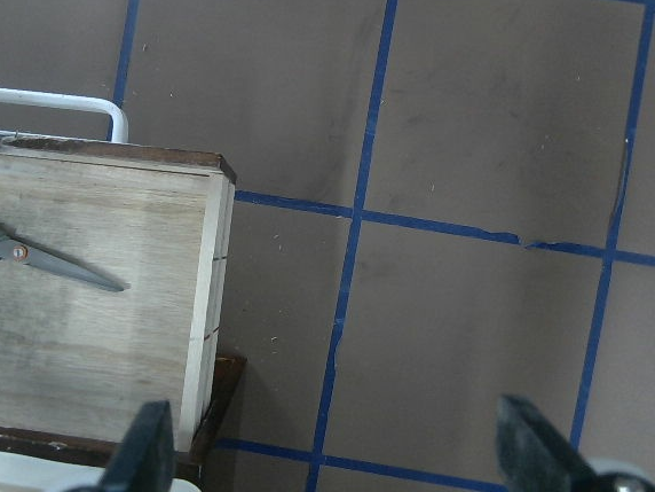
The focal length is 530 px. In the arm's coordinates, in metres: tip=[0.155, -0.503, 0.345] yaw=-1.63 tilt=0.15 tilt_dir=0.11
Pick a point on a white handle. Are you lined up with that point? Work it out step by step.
White handle: at (50, 99)
Where the gripper would land: (317, 295)
Offset right in the image ≈ -0.181 m
Offset up in the image ≈ 0.154 m
Image right, in the arm's axes = (cos(yaw), sin(yaw)) = (cos(-1.63), sin(-1.63)) = (-0.059, -0.998)
Image up, in the arm's axes = (-sin(yaw), cos(yaw)) = (0.998, -0.059)
Move = offset right · image right + offset up · image up = -0.181 · (-0.059, -0.998) + 0.154 · (0.998, -0.059) = (0.164, 0.172) m
New position = tip + move = (0.155, -0.503) + (0.164, 0.172) = (0.319, -0.331) m
Length of the move = √(0.164² + 0.172²) = 0.238 m
Lined up (within 0.02 m)? 0.238 ≥ 0.02, so no
